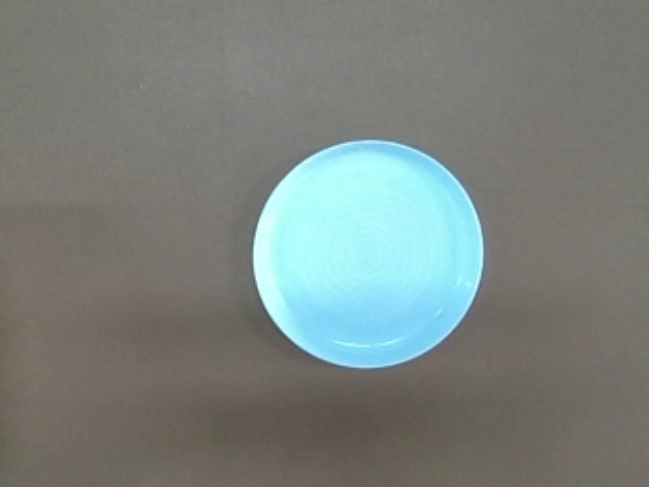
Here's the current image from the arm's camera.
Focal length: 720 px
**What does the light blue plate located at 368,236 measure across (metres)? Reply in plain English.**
Around 0.183 meters across.

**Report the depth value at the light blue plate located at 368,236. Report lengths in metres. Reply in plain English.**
The light blue plate located at 368,236 sits about 0.589 meters away.

